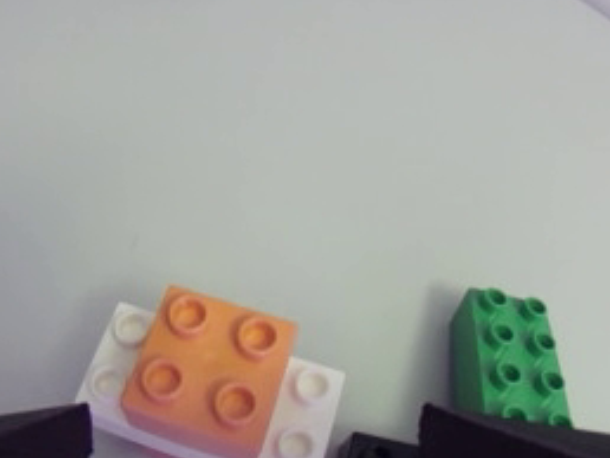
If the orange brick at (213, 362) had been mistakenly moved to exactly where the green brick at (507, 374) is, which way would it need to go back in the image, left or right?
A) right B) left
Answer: B
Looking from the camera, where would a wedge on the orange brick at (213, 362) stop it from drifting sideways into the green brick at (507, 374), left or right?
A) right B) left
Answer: A
